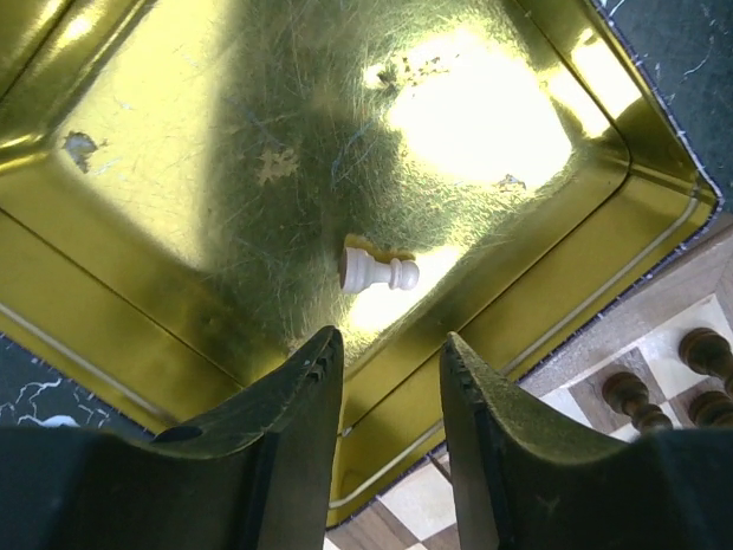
camera range to the spot at pixel (315, 412)	9.9 cm.
spatial distance the spot at pixel (6, 52) to the spot at pixel (584, 160)	18.8 cm.
the spot at pixel (558, 298)–the spot at pixel (46, 151) distance	17.6 cm.
the spot at pixel (311, 83) → the spot at pixel (315, 412) length	11.2 cm.
the spot at pixel (160, 155) z-depth	17.5 cm.
measured depth of the spot at pixel (311, 83)	16.8 cm.
the spot at pixel (584, 160) camera distance	17.9 cm.
